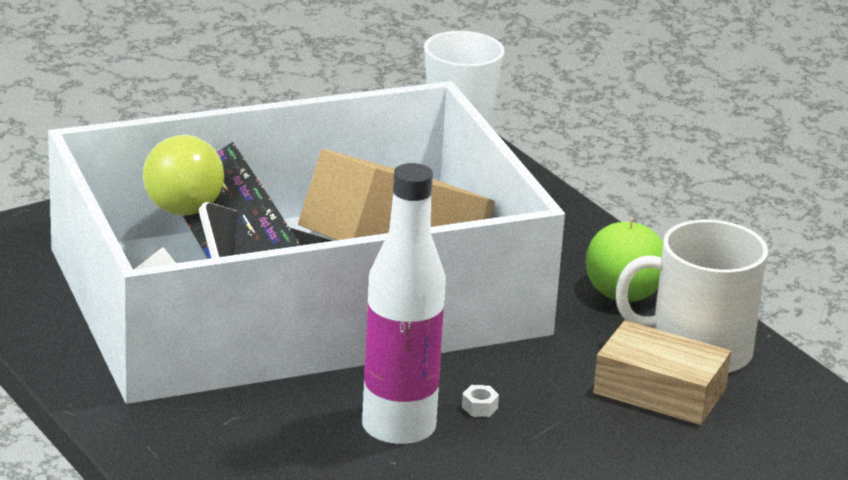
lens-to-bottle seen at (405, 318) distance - 1.89m
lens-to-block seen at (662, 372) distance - 1.99m
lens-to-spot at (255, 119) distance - 2.18m
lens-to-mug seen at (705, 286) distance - 2.02m
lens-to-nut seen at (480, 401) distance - 1.98m
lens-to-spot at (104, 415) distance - 1.96m
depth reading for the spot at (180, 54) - 4.37m
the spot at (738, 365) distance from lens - 2.06m
